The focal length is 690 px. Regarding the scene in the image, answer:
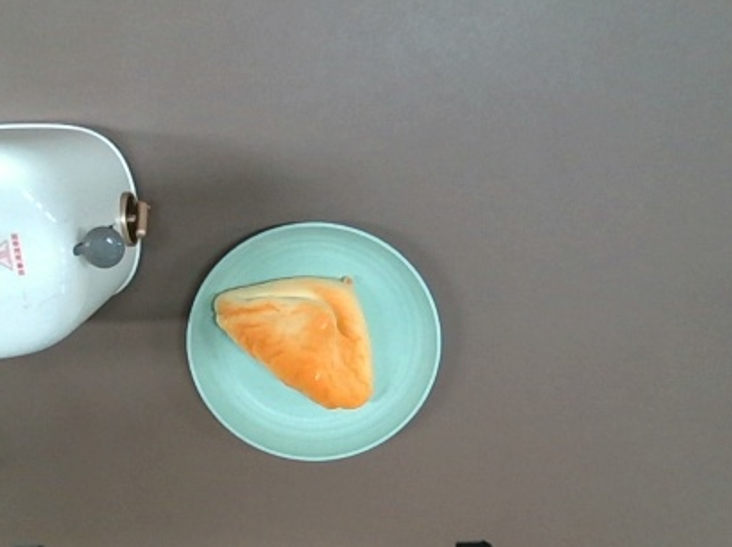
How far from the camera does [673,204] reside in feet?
1.819

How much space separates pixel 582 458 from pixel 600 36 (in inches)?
13.45

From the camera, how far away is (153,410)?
56.9cm

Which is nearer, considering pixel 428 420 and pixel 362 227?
pixel 362 227

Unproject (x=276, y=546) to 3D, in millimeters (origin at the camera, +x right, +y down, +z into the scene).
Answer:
(-81, 247, 608)

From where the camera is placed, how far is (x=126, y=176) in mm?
498

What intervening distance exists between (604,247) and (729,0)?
19.2 centimetres

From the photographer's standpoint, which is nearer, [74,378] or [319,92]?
[319,92]

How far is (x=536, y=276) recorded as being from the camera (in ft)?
1.841

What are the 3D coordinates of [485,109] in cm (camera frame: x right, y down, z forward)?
(8.8, -12.1, 52.7)

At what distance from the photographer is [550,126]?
533 millimetres

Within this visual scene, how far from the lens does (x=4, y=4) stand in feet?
1.587

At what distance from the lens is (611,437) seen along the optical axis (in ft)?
1.973

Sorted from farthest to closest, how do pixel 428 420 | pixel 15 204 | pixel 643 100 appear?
pixel 428 420 → pixel 643 100 → pixel 15 204

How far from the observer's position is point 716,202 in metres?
0.556

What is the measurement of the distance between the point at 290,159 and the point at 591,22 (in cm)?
23.8

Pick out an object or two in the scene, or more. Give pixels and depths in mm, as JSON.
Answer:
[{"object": "button", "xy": [101, 245], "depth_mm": 385}]

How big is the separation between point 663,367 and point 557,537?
0.584 ft
